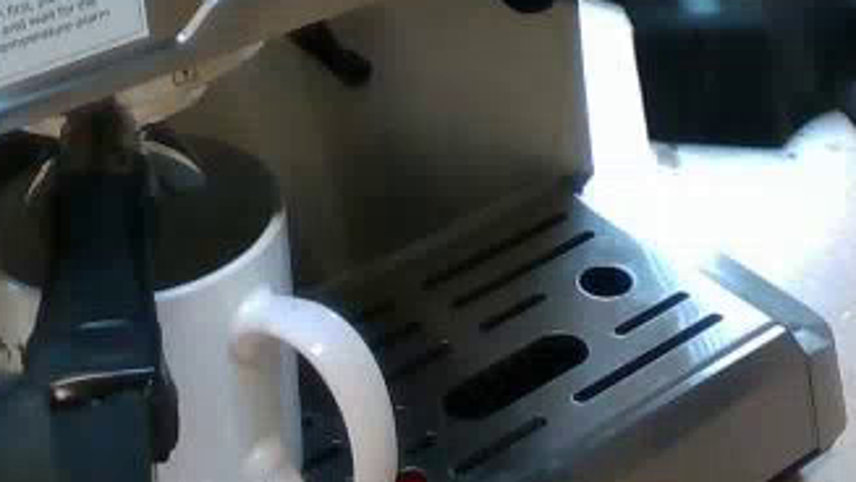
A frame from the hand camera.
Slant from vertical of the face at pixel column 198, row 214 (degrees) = 76
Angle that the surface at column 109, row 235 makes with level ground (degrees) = 9
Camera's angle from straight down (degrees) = 53
